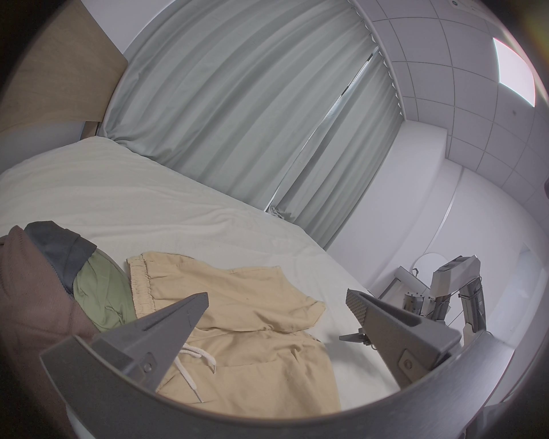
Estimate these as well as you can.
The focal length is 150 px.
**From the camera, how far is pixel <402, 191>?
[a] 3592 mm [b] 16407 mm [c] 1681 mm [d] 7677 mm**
c

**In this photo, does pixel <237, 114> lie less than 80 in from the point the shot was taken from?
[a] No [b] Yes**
b

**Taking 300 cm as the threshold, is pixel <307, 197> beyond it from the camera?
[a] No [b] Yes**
a

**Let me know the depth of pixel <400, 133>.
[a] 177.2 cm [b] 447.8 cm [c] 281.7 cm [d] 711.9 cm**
a

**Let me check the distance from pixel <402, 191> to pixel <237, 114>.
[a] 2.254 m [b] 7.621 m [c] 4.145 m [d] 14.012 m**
a

